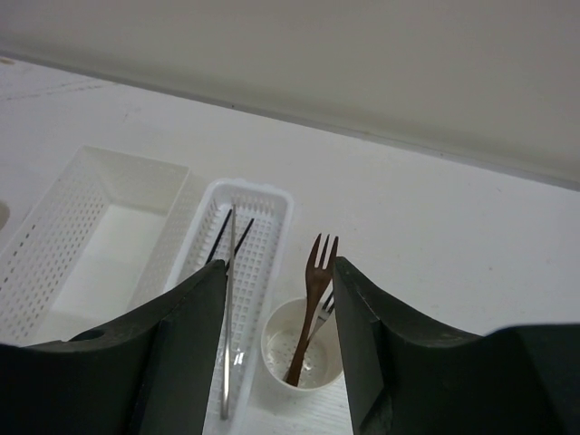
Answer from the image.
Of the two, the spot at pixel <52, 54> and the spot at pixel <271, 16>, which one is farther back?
The spot at pixel <52, 54>.
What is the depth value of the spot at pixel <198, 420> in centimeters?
Roughly 10.1 centimetres.
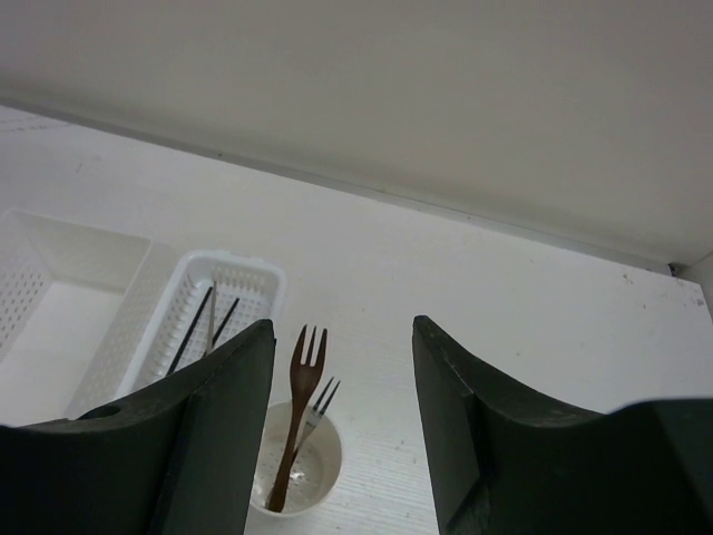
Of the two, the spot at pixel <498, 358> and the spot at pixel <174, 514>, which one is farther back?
The spot at pixel <498, 358>.
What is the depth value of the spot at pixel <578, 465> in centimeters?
Roughly 4.3 centimetres.
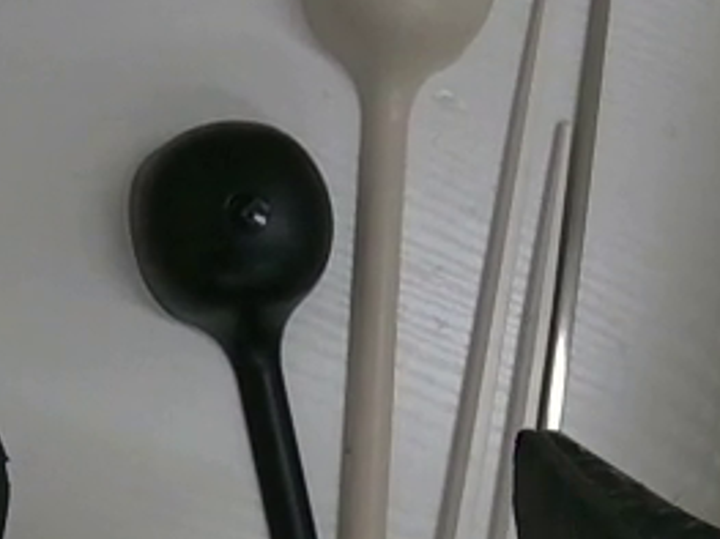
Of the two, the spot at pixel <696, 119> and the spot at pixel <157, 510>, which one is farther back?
The spot at pixel <696, 119>.
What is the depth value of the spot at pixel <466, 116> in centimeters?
Roughly 26.9 centimetres.
